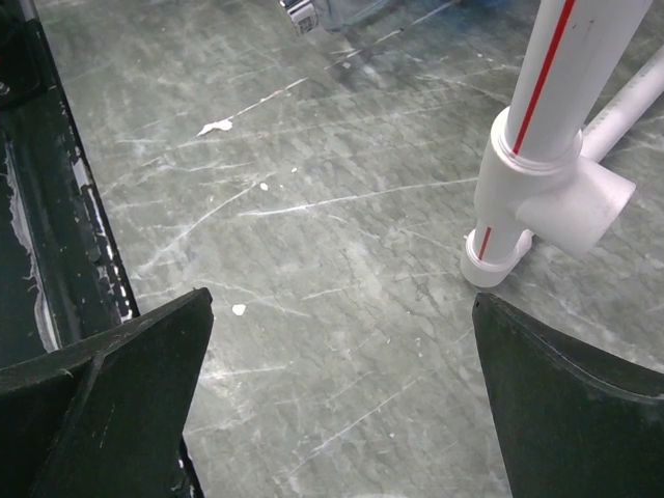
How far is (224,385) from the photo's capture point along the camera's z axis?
330 mm

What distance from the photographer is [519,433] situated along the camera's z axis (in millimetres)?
103

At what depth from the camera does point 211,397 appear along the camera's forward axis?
1.078 ft

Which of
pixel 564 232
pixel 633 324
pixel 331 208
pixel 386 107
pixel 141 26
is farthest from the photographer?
pixel 141 26

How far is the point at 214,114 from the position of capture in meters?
0.425

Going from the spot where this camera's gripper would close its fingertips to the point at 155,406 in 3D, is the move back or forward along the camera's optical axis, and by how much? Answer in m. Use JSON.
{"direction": "back", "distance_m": 0.036}

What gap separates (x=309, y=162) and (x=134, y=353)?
0.990 ft

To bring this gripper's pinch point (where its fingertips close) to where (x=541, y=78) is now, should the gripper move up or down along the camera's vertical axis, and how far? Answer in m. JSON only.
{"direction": "up", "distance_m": 0.068}

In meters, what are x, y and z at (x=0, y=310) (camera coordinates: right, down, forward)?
(-0.271, 0.051, 0.381)

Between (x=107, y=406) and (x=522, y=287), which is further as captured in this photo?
(x=522, y=287)

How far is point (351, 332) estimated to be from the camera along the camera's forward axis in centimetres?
32.8

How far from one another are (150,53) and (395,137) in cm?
27.7

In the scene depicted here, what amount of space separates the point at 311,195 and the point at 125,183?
174 millimetres

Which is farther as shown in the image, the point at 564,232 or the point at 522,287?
the point at 522,287

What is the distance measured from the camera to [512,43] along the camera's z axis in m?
0.398

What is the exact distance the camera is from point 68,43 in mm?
497

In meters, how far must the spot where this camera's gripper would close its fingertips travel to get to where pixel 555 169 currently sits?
0.094

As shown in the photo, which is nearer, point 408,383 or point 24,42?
point 408,383

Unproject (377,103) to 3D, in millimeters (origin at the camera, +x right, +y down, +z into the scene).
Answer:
(41, -130, 399)

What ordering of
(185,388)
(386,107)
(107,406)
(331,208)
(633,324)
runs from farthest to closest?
(386,107)
(331,208)
(633,324)
(185,388)
(107,406)

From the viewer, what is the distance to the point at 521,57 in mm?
390

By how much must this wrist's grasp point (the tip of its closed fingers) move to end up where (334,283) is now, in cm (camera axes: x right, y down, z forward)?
(0.0, 0.8, 19.4)

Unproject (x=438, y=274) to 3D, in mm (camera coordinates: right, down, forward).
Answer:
(80, 19, 332)

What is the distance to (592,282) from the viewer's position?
31.0 cm

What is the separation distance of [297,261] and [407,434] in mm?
149

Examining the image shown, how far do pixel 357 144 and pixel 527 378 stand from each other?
0.313 m
